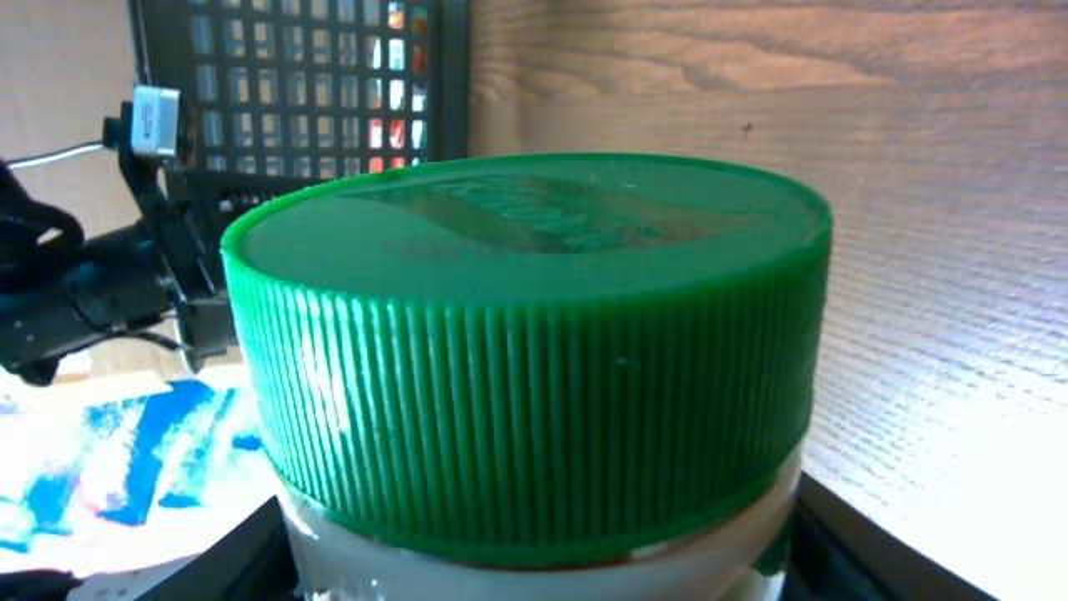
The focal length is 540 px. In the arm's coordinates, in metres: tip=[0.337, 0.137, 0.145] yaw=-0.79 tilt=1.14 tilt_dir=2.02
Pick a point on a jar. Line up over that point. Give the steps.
Jar: at (528, 319)
Where the gripper would land: (997, 385)
Gap right in the image ≈ 0.037 m, after correcting for the viewing angle (in raw pixels, the point is left of the landing spot)
Gap up in the image ≈ 0.038 m
Image right, in the arm's axes = (cos(yaw), sin(yaw)) = (cos(-0.79), sin(-0.79)) = (0.704, -0.710)
Image up, in the arm's axes = (-sin(yaw), cos(yaw)) = (0.710, 0.704)
Move = gap right × image right + gap up × image up = 0.037 × (0.704, -0.710) + 0.038 × (0.710, 0.704) = (0.053, 0.000) m
New position = tip + move = (0.337, 0.137) + (0.053, 0.000) = (0.390, 0.137) m
Length of the move = √(0.053² + 0.000²) = 0.053 m
Lined up before moving (within 0.02 m)? 0.053 ≥ 0.02, so no
